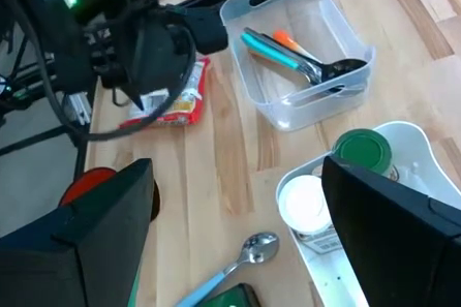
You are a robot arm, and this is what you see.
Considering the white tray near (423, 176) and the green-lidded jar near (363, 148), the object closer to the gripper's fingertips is the green-lidded jar.
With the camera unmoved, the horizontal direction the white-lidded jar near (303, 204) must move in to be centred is left.
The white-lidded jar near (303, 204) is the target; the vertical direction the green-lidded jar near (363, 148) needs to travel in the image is down.
